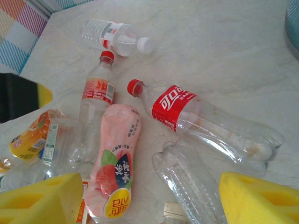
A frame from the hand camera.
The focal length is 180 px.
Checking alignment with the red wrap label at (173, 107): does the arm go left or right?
Right

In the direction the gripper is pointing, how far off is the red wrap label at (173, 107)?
Roughly 165 mm

